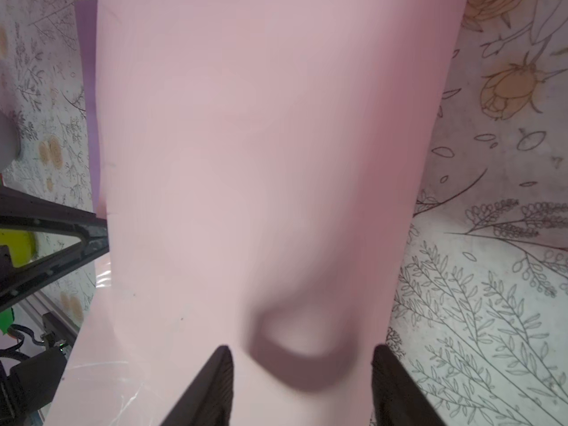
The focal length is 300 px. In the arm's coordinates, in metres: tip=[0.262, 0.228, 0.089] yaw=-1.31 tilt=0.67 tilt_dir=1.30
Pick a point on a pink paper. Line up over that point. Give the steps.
Pink paper: pixel (276, 46)
Spot straight below the gripper: (381, 275)
Error right in the image: about -0.003 m
Error up in the image: about 0.089 m
Image right, in the arm's axes = (cos(yaw), sin(yaw)) = (cos(-1.31), sin(-1.31)) = (0.258, -0.966)
Image up, in the arm's axes = (-sin(yaw), cos(yaw)) = (0.966, 0.258)
Move = error right * image right + error up * image up = -0.003 * (0.258, -0.966) + 0.089 * (0.966, 0.258) = (0.085, 0.026) m
New position = tip + move = (0.262, 0.228) + (0.085, 0.026) = (0.347, 0.254) m
Distance to move = sqrt(0.085^2 + 0.026^2) = 0.089 m
Lined up to begin with (within 0.02 m)? 0.089 >= 0.02, so no
